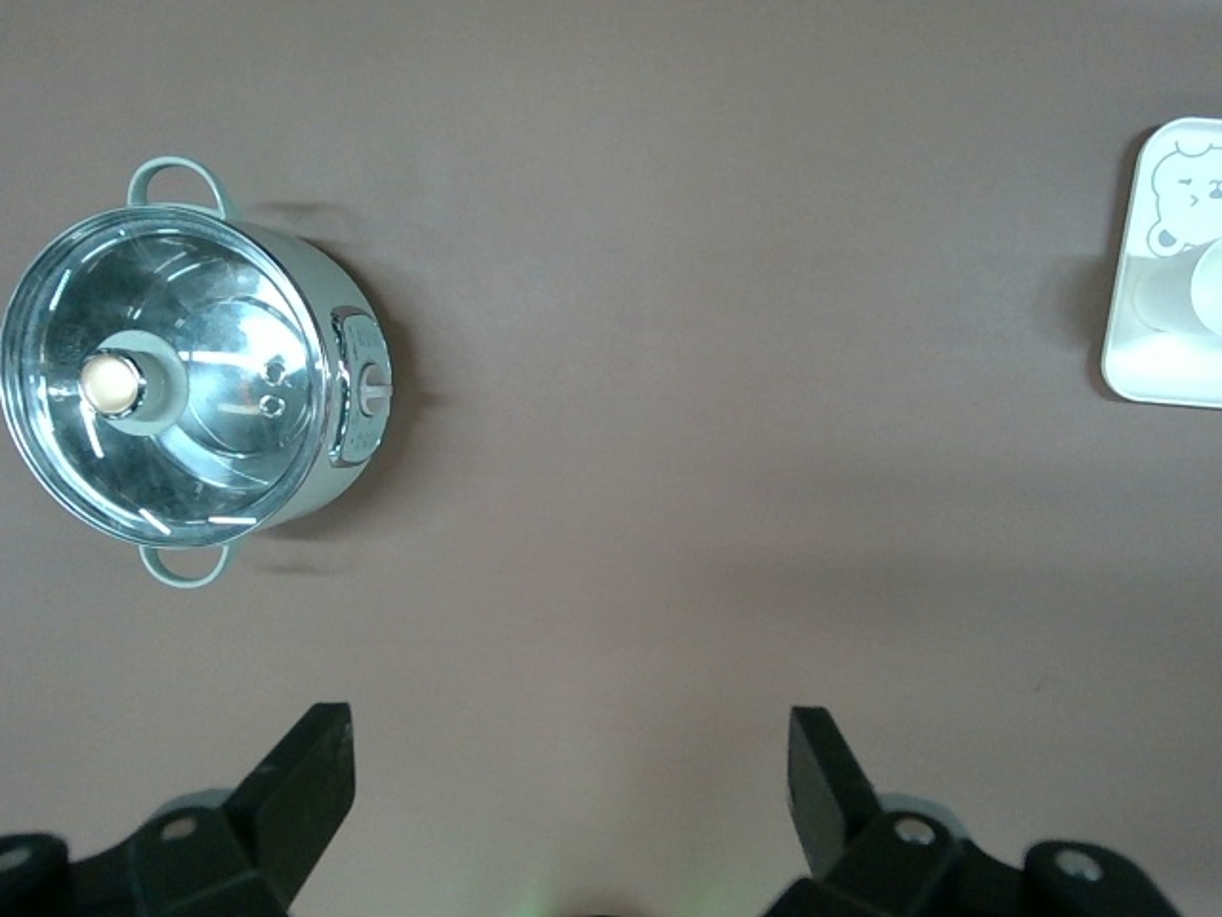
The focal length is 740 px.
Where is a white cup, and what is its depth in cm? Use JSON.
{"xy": [1177, 297], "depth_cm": 54.1}
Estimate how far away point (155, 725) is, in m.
0.708
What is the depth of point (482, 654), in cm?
67.9
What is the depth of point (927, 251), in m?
0.607
